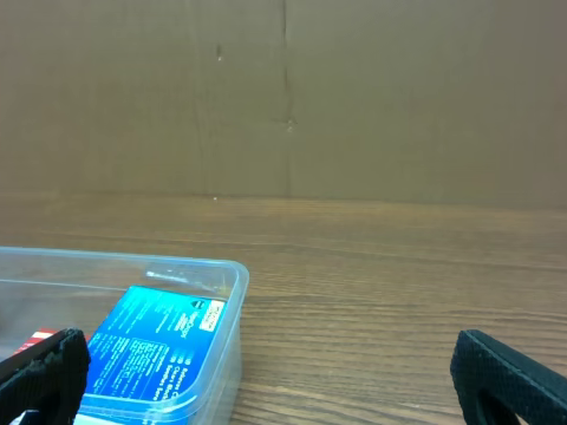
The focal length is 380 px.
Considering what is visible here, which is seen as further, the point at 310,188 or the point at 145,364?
the point at 310,188

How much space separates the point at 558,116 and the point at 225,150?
1.575 feet

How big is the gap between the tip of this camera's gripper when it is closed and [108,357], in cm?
18.9

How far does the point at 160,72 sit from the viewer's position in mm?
591

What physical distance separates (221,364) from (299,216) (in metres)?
0.372

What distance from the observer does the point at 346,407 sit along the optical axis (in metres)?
0.291

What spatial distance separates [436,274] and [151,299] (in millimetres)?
314

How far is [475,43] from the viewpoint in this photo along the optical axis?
50.9 cm

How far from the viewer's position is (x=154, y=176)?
675 mm

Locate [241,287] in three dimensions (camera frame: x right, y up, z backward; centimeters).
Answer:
(-3.0, -5.3, -26.9)

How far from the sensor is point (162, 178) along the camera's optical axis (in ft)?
2.215

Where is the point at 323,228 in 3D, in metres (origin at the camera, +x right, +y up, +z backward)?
(0.056, -0.023, -0.552)

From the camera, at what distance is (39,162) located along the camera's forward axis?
2.302ft

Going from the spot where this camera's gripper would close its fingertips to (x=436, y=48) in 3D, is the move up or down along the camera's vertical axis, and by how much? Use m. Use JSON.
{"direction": "up", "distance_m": 0.253}

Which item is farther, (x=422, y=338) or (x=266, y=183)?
(x=266, y=183)

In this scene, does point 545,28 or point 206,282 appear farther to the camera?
point 545,28

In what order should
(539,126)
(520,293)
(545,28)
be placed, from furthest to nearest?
(539,126), (545,28), (520,293)

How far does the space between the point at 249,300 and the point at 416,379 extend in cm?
17.7

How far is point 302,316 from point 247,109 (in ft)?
1.143

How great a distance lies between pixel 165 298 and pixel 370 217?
0.361 metres

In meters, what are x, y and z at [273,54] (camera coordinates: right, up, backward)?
(-0.015, 0.229, -0.555)

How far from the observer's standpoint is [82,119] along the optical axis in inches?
25.50

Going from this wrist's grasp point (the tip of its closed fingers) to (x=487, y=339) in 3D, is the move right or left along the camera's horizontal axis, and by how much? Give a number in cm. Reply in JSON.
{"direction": "right", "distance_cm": 4.9}

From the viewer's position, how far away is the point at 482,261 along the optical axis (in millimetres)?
463

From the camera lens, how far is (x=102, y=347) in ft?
0.805

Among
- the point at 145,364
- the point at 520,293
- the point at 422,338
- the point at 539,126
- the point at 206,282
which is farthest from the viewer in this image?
the point at 539,126

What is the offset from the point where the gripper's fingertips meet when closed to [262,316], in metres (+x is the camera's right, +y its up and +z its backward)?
(-0.016, -0.071, -0.290)
